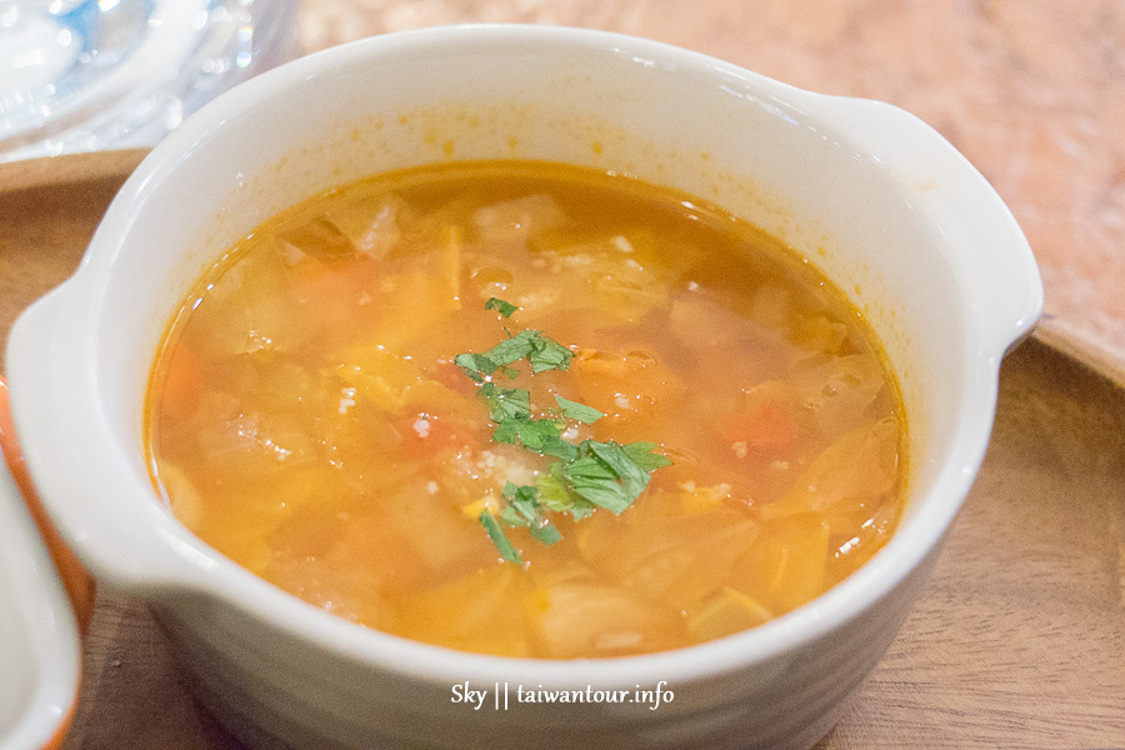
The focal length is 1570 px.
> Compare the depth of the green parsley garnish at (571,463) and the bowl rim; which is closer to the camera?
the bowl rim
> I'd like the distance from the camera to the bowl handle at (951,211). A rough figure will do.
24 centimetres
> Is the cilantro leaf at (620,466) less than 10 centimetres away from where the picture was taken?
no
> Please determine how far apart the bowl handle at (951,211) and the cilantro leaf at (620,466) are. A rough figure will do.
6 centimetres
> please estimate depth for point (301,276)
A rough figure will do.
27 centimetres
> Report the depth value at point (873,229). A rough figure will do.
26 centimetres
> Give me the range from the camera to point (259,273). A rough figure will do.
27 centimetres
